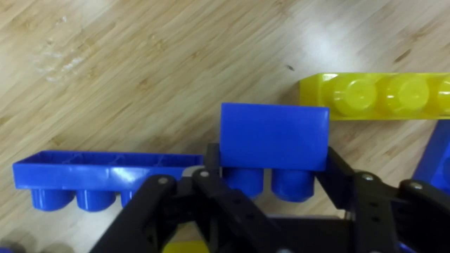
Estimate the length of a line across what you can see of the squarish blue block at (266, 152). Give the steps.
True span ~ 6.2 cm
Opposite edges: (220, 150), (326, 155)
Span in pixels = sqrt((326 - 220)**2 + (155 - 150)**2) = 106 px
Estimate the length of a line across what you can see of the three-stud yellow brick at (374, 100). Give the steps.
True span ~ 2.9 cm
Opposite edges: (374, 73), (374, 119)
Span in pixels = 119 - 73 = 46 px
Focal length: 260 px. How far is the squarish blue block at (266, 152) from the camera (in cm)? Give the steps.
Depth = focal length * true span / span in pixels = 260 * 6.2 / 106 = 15.2 cm
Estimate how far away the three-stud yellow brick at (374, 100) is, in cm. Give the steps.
Depth = focal length * true span / span in pixels = 260 * 2.9 / 46 = 16.4 cm
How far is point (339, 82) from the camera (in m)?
0.16
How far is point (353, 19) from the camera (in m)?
0.20
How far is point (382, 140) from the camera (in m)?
0.21
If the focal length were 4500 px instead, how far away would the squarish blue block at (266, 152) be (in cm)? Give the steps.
Depth = focal length * true span / span in pixels = 4500 * 6.2 / 106 = 263.2 cm
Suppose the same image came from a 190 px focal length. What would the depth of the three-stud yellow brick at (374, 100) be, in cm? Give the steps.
Depth = focal length * true span / span in pixels = 190 * 2.9 / 46 = 12.0 cm
